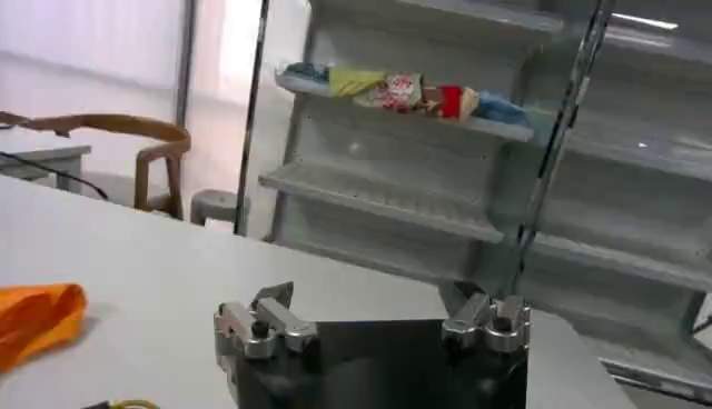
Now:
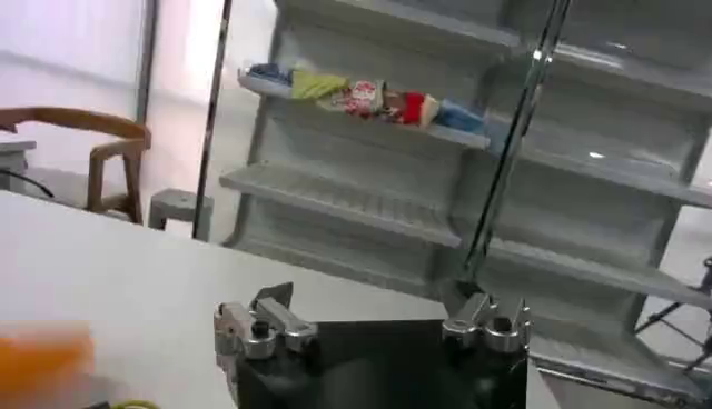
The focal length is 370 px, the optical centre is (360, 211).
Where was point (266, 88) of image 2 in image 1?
[302, 86]
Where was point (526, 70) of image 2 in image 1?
[573, 57]
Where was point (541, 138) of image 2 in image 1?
[589, 128]
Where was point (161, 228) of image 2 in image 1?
[201, 225]
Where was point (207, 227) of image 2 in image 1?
[245, 226]
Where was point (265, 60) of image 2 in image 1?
[299, 59]
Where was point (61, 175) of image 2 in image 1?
[112, 177]
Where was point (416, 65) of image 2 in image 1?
[452, 57]
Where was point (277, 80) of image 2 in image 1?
[313, 78]
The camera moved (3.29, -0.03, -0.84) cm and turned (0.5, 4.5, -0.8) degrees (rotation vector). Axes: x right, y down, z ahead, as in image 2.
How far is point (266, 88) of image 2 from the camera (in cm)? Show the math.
Same point in image 1: (302, 86)
Lens distortion: small
With the camera's turn undone = (302, 86) rotated by (-0.5, -4.5, 0.8) degrees = (274, 87)
Shift in x = 274 - 266 = 8 px, too small to triangulate
Estimated depth ≈ 128.3 cm
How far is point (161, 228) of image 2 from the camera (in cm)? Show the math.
Same point in image 1: (201, 225)
Lens distortion: small
With the camera's turn undone = (201, 225) rotated by (-0.5, -4.5, 0.8) degrees = (165, 226)
Shift in x = 165 - 161 = 4 px, too small to triangulate
Estimated depth ≈ 171.6 cm
